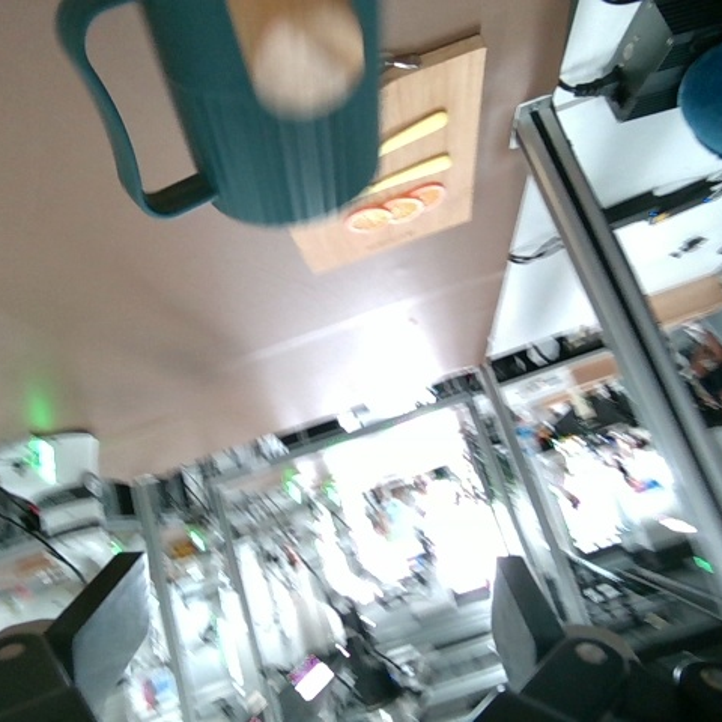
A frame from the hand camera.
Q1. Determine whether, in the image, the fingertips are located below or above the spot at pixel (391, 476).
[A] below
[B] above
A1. [A] below

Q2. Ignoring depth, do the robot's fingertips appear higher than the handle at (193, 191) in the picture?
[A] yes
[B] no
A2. [B] no

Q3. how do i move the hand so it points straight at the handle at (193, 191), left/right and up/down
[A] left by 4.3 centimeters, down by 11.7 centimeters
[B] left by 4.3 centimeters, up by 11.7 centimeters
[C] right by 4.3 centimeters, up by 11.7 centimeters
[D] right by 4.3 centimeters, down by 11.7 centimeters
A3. [B] left by 4.3 centimeters, up by 11.7 centimeters

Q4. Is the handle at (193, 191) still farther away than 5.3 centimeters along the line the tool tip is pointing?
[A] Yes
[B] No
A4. [B] No

